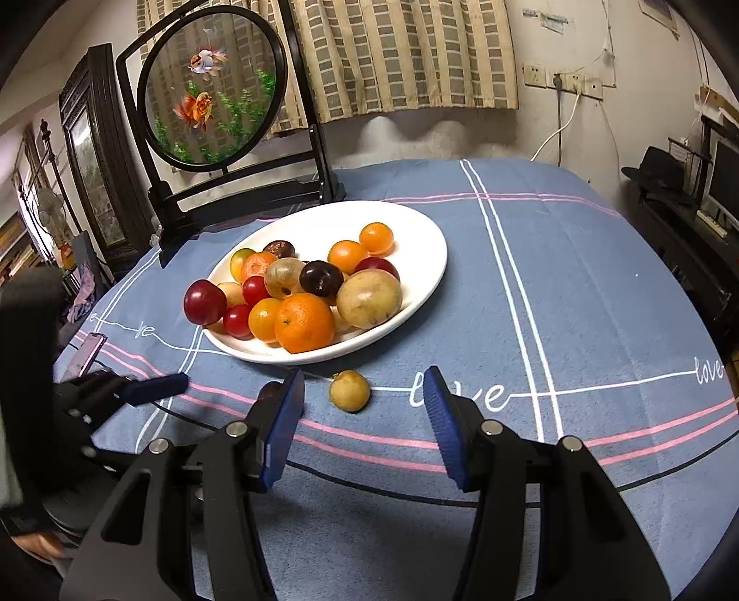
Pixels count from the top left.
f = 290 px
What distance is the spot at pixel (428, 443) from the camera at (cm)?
It's 15.1 centimeters away.
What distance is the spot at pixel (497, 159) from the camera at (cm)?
It's 45.6 centimeters away.
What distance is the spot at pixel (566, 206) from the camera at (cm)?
It's 29.4 centimeters away.
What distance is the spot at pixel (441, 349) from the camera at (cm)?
It's 20.0 centimeters away.
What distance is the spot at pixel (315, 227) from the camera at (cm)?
It's 35.9 centimeters away.
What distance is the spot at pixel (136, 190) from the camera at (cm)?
It's 108.4 centimeters away.
